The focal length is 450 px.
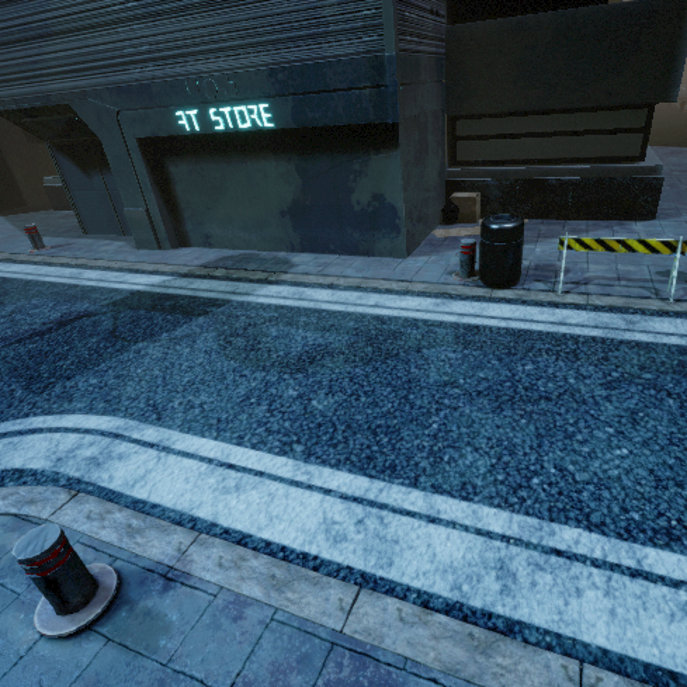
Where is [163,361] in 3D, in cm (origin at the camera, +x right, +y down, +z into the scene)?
(-214, 22, 567)

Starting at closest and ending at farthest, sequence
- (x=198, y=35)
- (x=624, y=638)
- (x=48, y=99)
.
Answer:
(x=624, y=638)
(x=198, y=35)
(x=48, y=99)

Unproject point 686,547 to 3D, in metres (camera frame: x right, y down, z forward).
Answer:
(2.16, 1.28, 2.64)

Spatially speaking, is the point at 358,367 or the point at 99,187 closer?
the point at 358,367

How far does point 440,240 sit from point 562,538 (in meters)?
6.47

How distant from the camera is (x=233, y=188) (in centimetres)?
868

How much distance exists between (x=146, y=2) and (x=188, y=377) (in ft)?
20.5

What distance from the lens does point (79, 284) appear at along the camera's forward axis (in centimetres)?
869

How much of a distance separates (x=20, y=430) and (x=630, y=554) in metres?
5.43

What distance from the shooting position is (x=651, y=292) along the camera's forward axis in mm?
5533

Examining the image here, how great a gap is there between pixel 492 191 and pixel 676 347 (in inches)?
220

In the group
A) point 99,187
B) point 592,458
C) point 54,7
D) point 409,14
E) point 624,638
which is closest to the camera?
point 624,638

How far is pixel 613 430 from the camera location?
3.59 m

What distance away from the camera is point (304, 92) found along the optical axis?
22.8 ft

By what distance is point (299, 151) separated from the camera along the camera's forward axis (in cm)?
769

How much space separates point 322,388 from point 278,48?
17.4ft

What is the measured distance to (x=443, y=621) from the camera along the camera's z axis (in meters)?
2.49

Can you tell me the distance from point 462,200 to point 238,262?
183 inches

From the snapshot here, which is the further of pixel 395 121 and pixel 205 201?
pixel 205 201

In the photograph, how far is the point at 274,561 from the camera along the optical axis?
3009 mm

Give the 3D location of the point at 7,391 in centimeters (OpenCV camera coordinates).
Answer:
(-380, 55, 553)

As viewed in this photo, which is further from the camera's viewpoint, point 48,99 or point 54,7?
point 48,99

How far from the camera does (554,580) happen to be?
260cm
